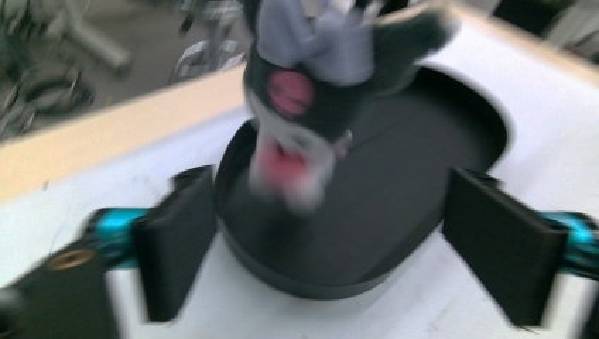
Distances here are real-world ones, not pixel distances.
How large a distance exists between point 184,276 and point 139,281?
0.01m

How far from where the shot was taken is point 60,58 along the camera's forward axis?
4.236 feet

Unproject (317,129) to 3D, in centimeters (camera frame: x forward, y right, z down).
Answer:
(16.1, 0.9, -2.1)

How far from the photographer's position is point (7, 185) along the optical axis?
0.23 meters

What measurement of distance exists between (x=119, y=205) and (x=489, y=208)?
0.23 meters

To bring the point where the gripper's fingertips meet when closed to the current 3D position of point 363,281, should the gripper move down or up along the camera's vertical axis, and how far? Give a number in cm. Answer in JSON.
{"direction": "down", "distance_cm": 5.7}

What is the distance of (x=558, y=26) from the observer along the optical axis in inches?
61.54

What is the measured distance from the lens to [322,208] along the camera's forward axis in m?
0.24

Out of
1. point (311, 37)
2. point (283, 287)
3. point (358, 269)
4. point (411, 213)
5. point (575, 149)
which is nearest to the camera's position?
point (311, 37)

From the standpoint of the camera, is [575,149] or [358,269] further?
[575,149]

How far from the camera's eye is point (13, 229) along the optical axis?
0.20 metres

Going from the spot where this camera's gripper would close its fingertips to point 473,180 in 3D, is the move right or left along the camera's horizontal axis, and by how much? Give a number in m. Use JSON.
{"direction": "right", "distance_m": 0.039}

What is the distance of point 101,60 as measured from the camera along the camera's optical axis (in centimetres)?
132.6

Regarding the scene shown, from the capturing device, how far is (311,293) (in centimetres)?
18.3

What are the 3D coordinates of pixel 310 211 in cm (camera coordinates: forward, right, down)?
(23.3, 0.8, 3.2)

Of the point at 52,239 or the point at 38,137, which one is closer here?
the point at 52,239

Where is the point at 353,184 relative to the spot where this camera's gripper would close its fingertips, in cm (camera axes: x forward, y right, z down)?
(14.2, 3.5, 0.5)

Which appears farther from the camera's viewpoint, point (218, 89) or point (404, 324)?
point (218, 89)

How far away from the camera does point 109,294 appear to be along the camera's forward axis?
64mm

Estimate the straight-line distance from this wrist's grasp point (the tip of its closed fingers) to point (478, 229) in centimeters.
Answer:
5.1

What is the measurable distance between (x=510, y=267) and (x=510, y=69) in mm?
452

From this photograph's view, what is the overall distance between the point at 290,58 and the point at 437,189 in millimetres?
184

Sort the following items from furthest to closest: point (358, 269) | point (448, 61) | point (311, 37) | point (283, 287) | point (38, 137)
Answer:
point (448, 61) > point (38, 137) > point (358, 269) > point (283, 287) > point (311, 37)

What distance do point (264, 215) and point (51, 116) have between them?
1.25 meters

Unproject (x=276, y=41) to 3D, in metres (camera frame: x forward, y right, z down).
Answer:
(0.140, -0.011, -0.059)

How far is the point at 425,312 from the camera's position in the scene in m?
0.20

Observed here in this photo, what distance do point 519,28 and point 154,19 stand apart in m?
1.97
